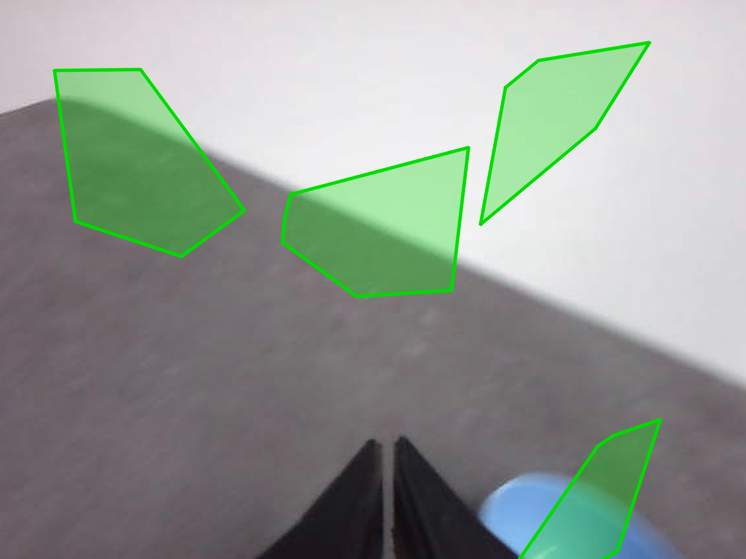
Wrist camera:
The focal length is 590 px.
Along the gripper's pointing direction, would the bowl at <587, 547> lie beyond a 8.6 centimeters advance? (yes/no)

Yes

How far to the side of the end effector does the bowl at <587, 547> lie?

Right: 11.3 centimeters

